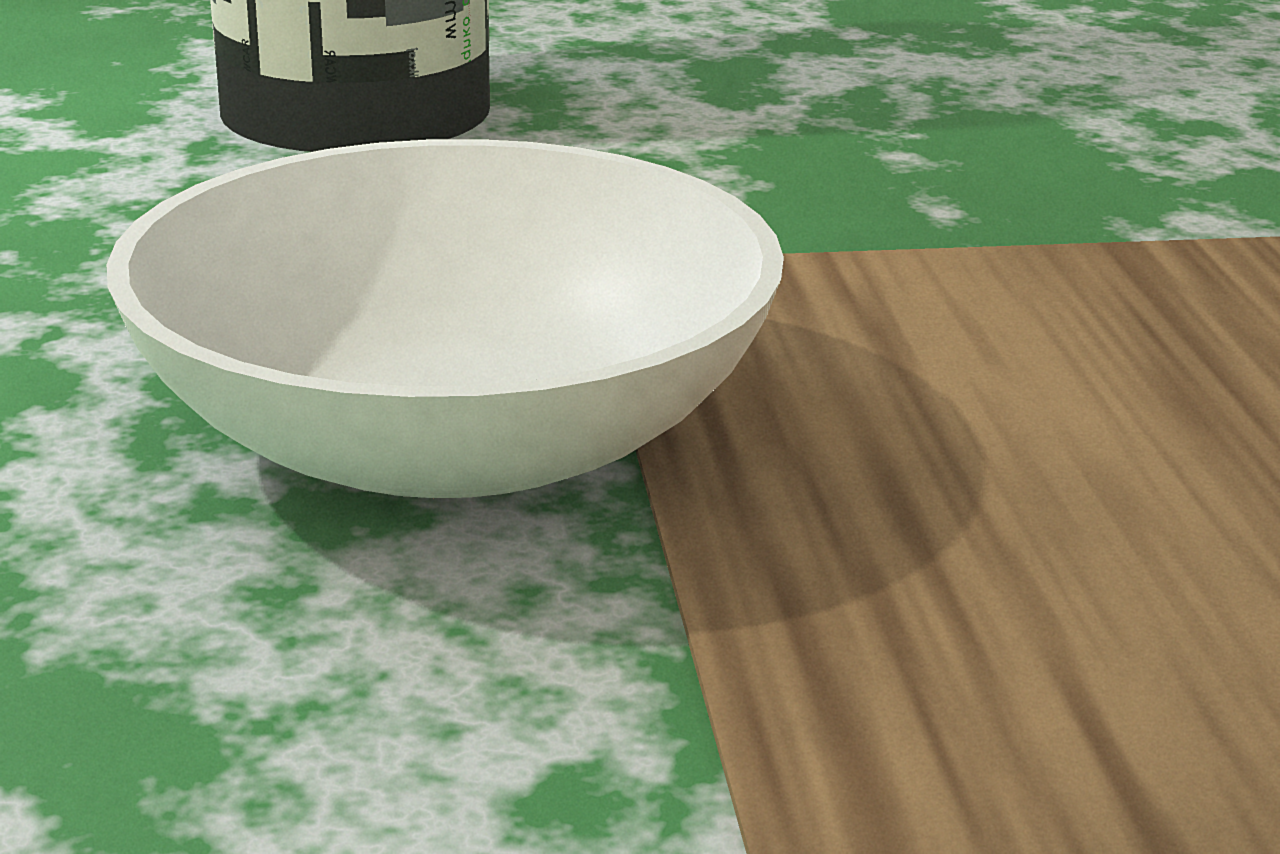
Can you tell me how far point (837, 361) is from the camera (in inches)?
13.18

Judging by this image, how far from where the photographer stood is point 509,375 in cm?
31.9

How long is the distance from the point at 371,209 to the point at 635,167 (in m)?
0.04

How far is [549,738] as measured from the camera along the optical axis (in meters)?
0.24

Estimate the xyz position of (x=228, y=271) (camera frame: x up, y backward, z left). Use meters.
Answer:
(0.024, -0.320, 0.064)

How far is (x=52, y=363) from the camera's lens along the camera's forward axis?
333 mm

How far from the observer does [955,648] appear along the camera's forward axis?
0.852 ft

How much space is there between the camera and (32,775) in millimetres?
236

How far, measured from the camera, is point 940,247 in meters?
0.38

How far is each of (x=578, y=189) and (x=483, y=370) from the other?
37 mm

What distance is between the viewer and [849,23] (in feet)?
1.69

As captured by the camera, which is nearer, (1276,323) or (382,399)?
(382,399)

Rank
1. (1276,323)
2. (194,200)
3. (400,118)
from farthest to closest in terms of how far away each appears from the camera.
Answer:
(400,118) > (1276,323) > (194,200)

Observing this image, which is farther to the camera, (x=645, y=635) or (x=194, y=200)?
(x=194, y=200)

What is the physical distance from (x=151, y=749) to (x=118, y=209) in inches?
6.99

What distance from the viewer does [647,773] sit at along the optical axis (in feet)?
0.78

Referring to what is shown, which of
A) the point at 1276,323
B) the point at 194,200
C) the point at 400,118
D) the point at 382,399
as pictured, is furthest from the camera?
the point at 400,118

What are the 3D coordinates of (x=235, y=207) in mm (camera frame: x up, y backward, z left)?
(34, -323, 63)

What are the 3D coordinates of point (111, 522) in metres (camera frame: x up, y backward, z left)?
(-0.013, -0.287, 0.073)

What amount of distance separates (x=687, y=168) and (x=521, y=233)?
3.45 inches

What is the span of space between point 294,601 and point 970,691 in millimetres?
88

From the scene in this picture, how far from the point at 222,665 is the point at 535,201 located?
0.11m
